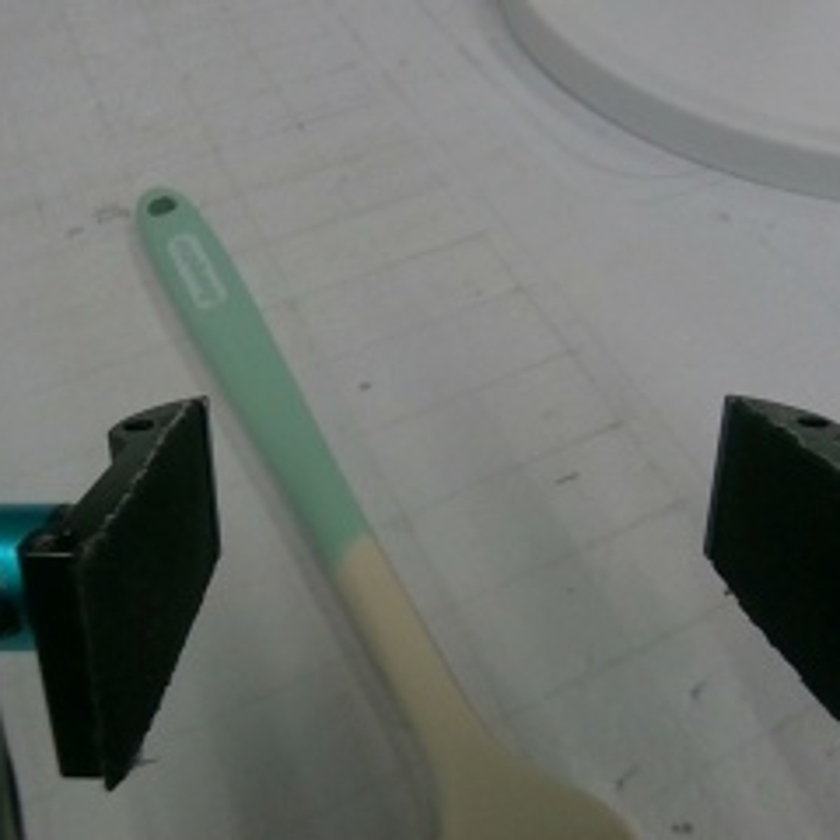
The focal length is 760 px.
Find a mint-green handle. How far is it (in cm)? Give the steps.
Location: (201, 281)
Endpoints: (224, 387), (282, 355)
Size in the image = √((282 - 224)² + (387 - 355)²) = 66 px
Actual size ≈ 1.4 cm
Depth = focal length × actual size / size in the image = 760 × 1.4 / 66 = 16.1 cm
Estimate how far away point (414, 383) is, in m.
0.159
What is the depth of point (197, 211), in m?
0.184
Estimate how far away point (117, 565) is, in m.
0.073
